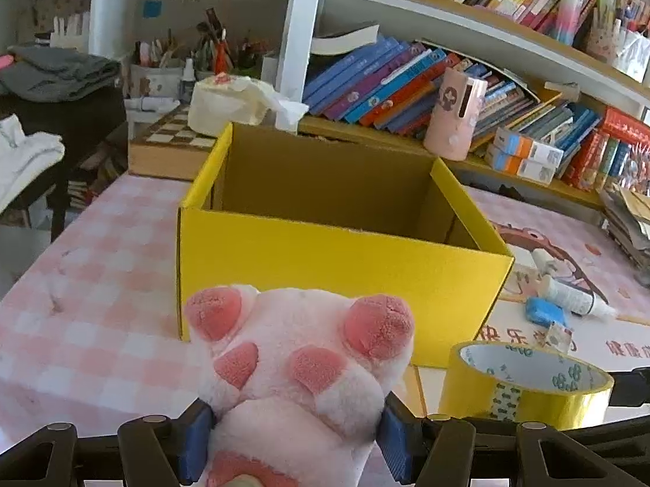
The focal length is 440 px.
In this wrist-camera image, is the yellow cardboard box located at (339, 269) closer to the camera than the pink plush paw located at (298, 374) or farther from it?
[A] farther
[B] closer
[A]
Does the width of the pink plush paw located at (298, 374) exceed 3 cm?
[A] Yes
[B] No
[B]
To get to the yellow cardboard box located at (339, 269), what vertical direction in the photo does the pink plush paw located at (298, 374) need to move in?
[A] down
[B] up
[B]
